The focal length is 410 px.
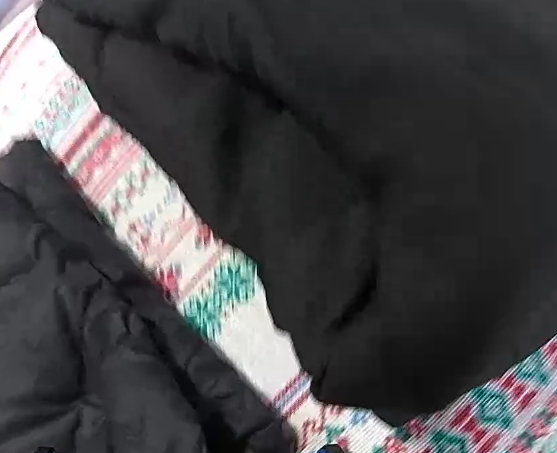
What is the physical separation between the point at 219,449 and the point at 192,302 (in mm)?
61

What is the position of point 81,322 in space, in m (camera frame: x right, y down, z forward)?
(-0.059, 0.027, 0.111)

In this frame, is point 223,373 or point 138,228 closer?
point 223,373

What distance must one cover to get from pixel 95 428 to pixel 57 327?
33 mm

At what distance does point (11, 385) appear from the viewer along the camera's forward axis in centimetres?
10.0

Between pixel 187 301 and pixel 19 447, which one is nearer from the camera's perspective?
pixel 19 447

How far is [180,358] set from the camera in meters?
0.117

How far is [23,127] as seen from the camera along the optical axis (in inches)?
10.82

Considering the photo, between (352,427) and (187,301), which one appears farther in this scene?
(187,301)

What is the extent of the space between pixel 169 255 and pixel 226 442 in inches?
3.30

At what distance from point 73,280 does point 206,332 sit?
0.051 metres

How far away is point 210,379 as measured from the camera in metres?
0.113

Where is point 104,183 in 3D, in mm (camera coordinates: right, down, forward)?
(-88, -25, 200)

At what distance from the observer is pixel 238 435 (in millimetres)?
101

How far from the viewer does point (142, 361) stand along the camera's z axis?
0.102 m

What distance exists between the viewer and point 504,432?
0.305ft

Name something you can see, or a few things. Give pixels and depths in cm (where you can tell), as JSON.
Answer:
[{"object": "jacket", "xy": [28, 355], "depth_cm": 10.4}, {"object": "black puffy garment", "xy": [376, 140]}]

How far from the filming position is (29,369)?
0.102 meters
